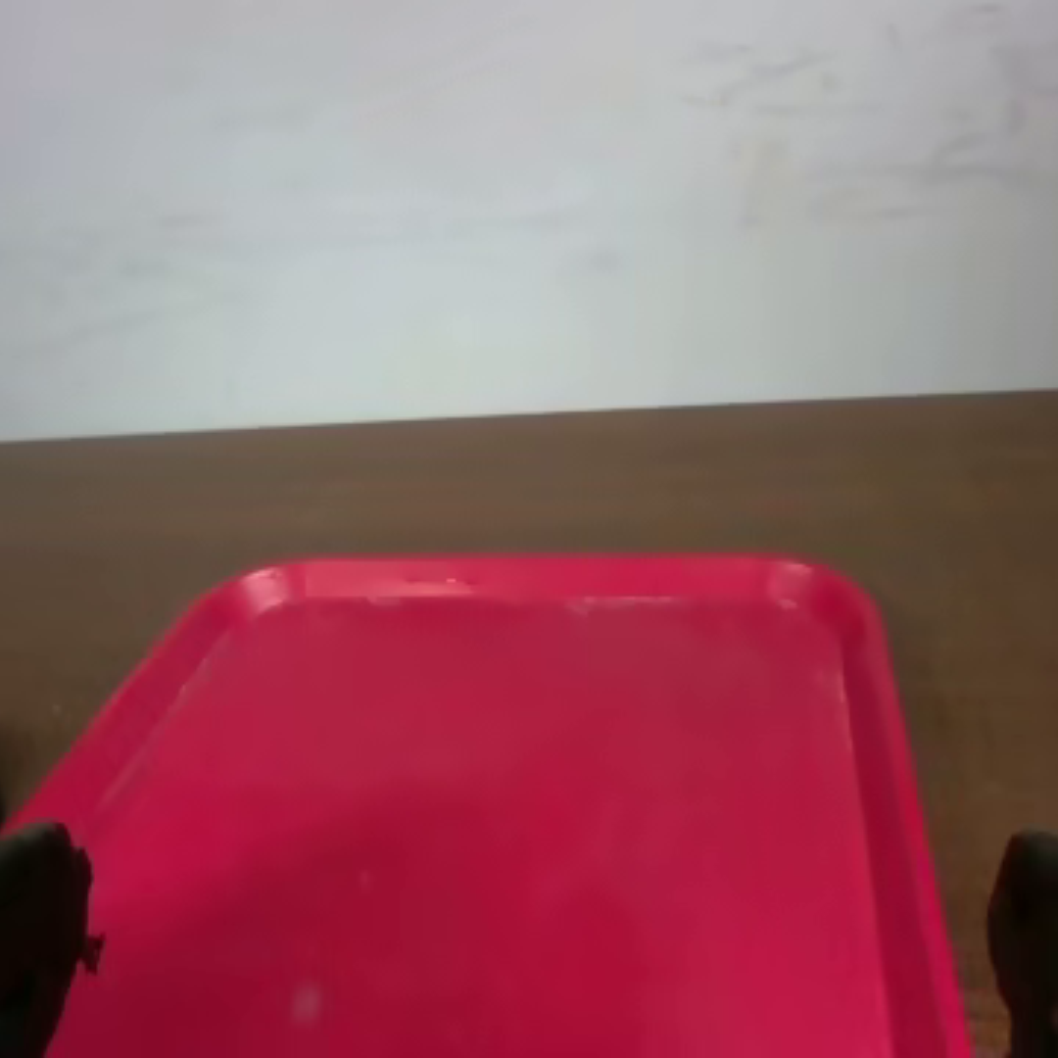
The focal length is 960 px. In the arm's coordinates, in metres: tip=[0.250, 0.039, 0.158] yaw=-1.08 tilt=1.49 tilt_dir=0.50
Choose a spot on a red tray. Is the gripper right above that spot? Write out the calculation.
Red tray: pixel (486, 803)
Spot straight below the gripper: below the picture
Offset right in the picture ~ -0.038 m
Offset up in the picture ~ 0.177 m
Picture right, in the arm's axes = (cos(yaw), sin(yaw)) = (cos(-1.08), sin(-1.08)) = (0.471, -0.882)
Picture up, in the arm's axes = (-sin(yaw), cos(yaw)) = (0.882, 0.471)
Move = offset right * picture right + offset up * picture up = -0.038 * (0.471, -0.882) + 0.177 * (0.882, 0.471) = (0.138, 0.117) m
New position = tip + move = (0.250, 0.039) + (0.138, 0.117) = (0.388, 0.156) m
Length of the move = sqrt(0.138**2 + 0.117**2) = 0.181 m
Lined up (within 0.02 m)? 0.181 >= 0.02, so no
